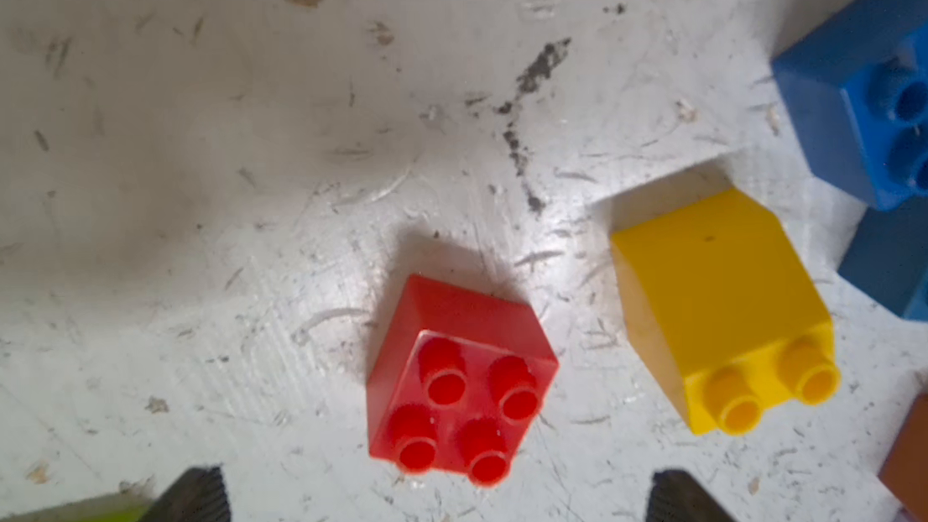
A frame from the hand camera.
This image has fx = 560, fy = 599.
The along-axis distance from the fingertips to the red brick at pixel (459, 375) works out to 18 millimeters.
